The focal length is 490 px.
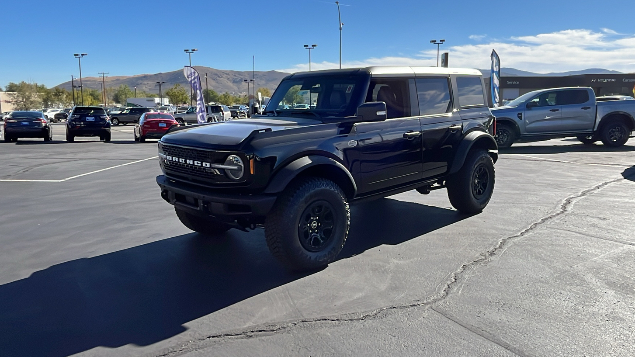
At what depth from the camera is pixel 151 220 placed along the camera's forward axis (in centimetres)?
668

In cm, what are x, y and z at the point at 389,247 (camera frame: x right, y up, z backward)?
(78, -75, -540)

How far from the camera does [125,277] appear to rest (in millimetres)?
4558

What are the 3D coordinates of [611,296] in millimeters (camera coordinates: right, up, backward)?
(2370, -955, -4017)

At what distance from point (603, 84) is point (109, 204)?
63.4 m

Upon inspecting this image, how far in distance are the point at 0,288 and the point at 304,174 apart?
9.40ft

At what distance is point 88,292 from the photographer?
13.8 ft

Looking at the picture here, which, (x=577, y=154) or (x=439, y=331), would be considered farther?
(x=577, y=154)

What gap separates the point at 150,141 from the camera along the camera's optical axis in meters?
22.9

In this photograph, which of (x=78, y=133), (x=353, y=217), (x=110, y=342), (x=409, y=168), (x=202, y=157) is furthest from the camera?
(x=78, y=133)

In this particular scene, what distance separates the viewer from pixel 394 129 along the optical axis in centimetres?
547

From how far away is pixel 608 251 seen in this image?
16.9ft

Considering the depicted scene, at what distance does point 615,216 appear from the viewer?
21.8 ft

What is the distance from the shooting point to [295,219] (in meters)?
4.41

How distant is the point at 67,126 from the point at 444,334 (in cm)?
2239

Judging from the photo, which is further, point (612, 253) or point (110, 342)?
point (612, 253)

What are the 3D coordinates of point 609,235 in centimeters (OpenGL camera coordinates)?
(339, -66, -577)

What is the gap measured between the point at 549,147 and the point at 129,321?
15.9 meters

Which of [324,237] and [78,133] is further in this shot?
[78,133]

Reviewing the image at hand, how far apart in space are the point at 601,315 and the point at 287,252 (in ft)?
8.20

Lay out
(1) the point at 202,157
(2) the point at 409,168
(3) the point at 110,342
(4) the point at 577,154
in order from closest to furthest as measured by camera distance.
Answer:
(3) the point at 110,342 → (1) the point at 202,157 → (2) the point at 409,168 → (4) the point at 577,154

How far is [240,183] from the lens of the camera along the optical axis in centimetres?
435

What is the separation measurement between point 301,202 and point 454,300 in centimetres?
153
